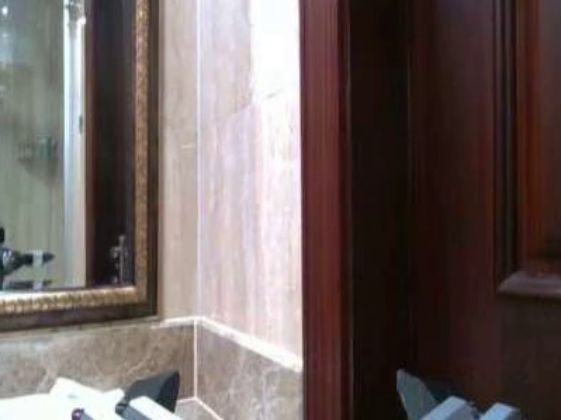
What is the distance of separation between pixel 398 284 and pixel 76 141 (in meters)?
1.788

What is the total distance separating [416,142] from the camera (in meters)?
0.573

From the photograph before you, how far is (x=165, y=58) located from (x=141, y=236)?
263 mm

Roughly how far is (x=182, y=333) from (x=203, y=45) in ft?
1.409

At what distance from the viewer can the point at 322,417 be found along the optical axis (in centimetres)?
54.2

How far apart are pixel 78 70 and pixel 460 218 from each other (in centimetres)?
220.4

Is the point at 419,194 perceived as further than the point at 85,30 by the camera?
No

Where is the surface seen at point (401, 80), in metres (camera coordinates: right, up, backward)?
(0.150, 0.121, -0.578)

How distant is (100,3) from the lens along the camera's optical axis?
1.840 meters

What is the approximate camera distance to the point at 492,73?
495 mm

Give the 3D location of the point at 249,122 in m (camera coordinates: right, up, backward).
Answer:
(-0.052, 0.108, -0.754)

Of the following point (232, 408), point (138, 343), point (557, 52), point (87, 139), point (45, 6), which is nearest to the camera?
point (557, 52)

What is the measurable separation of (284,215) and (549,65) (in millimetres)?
348

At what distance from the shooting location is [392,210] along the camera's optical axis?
22.29 inches

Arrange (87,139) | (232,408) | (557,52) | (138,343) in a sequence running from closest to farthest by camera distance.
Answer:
(557,52), (232,408), (138,343), (87,139)

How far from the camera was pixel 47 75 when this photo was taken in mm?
2312

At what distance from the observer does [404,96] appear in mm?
580

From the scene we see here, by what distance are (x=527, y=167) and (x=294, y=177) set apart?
29.2 centimetres

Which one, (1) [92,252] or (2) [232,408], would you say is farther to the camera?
(1) [92,252]

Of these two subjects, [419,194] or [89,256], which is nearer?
[419,194]

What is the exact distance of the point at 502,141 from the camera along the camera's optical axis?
0.484m

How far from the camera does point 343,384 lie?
530 millimetres

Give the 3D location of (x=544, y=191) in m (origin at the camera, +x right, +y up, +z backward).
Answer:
(0.254, 0.013, -0.448)
